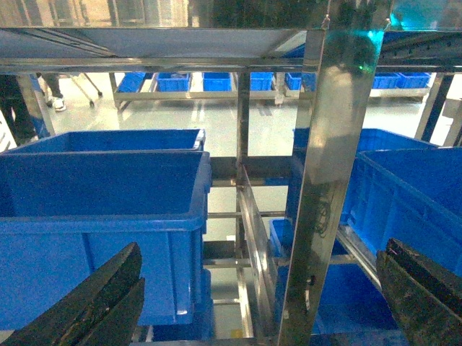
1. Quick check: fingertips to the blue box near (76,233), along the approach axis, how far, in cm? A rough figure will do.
18
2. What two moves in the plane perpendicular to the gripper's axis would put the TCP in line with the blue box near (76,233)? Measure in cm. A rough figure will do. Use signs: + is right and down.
[-19, 16]
